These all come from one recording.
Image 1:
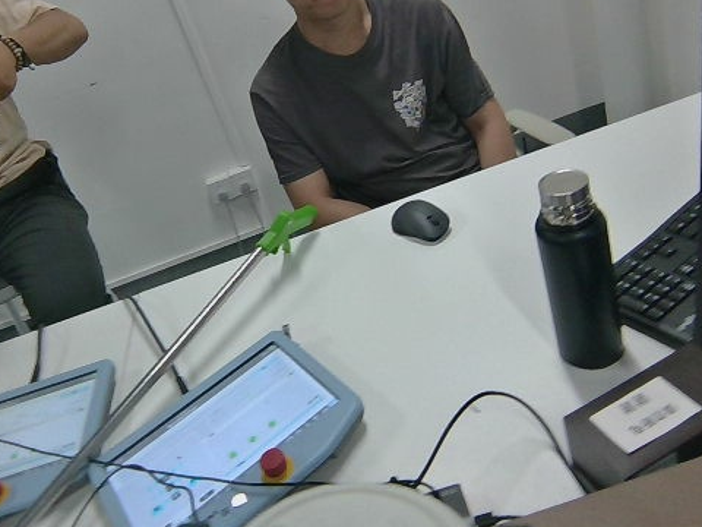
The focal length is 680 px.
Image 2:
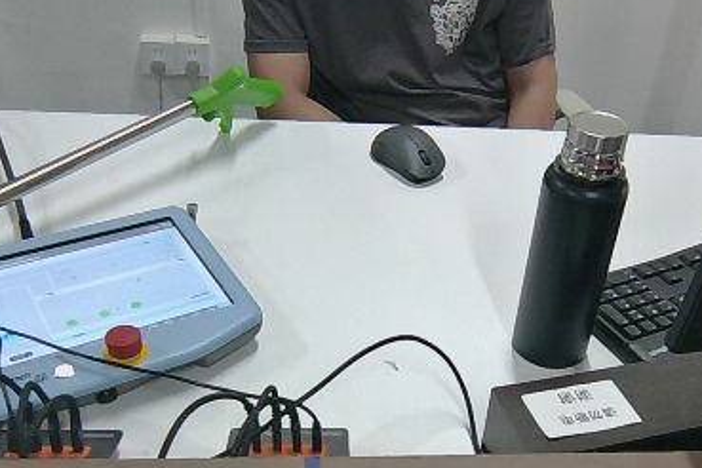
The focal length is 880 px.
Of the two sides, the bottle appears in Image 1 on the right.
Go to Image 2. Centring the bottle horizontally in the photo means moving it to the left.
